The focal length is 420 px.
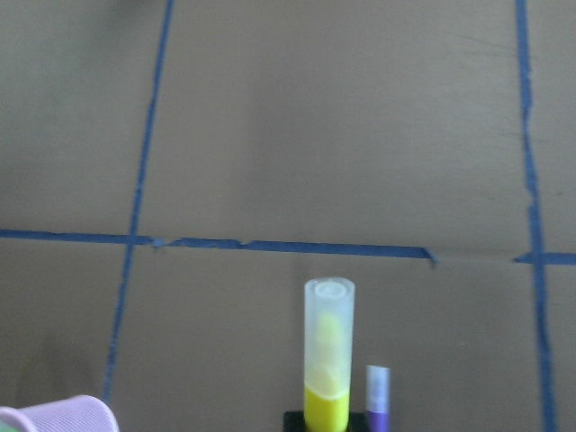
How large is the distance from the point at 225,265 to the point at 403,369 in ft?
0.629

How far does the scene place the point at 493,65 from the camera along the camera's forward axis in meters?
0.404

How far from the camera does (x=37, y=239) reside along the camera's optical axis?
0.485m

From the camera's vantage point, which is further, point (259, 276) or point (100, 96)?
point (100, 96)

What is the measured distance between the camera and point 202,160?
458 mm

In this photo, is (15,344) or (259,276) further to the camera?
(15,344)

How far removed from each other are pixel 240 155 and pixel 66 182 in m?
0.221

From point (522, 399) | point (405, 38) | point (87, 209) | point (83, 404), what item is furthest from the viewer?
point (87, 209)

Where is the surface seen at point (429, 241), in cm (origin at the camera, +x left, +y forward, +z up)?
(-12.7, 37.7, -2.4)

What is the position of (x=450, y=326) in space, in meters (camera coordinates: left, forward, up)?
(-0.138, 0.355, -0.095)

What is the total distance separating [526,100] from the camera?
1.273ft

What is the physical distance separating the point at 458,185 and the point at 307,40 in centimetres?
23.0

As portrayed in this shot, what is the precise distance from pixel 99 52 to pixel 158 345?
14.91 inches

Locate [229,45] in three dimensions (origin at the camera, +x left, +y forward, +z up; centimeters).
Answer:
(7.1, 48.9, 19.9)

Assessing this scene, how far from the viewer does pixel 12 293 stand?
1.555ft

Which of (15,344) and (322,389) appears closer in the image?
(322,389)

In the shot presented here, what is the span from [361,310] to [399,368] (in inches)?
2.26

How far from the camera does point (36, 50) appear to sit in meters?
0.568

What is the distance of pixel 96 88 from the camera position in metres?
0.522

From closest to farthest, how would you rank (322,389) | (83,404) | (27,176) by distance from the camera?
1. (322,389)
2. (83,404)
3. (27,176)

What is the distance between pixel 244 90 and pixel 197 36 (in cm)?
10.4

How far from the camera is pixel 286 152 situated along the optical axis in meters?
0.435

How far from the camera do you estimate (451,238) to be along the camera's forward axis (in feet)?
1.223
